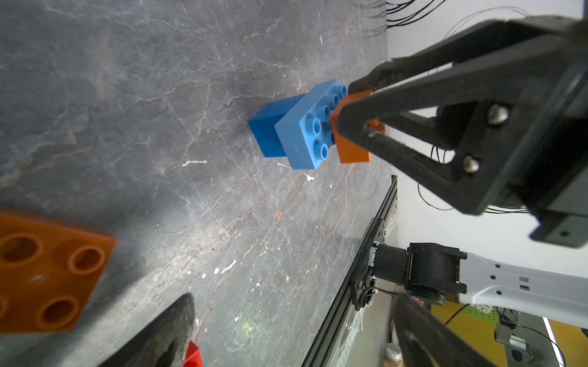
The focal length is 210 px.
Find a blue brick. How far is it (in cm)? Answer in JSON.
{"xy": [303, 129], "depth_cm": 12.0}
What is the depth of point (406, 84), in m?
0.092
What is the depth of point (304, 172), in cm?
22.4
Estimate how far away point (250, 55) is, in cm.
15.6
